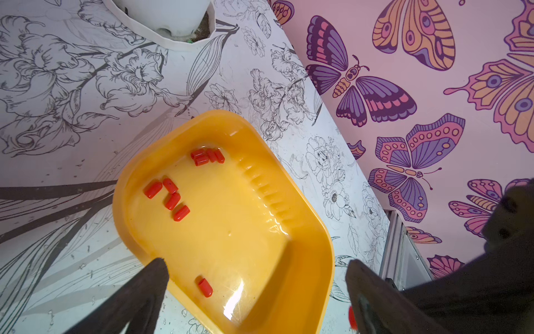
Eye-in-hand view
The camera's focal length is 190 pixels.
How far is the yellow tray at x=231, y=231 from where the fingertips are in millimetres? Format: JSON Answer: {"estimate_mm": 155}
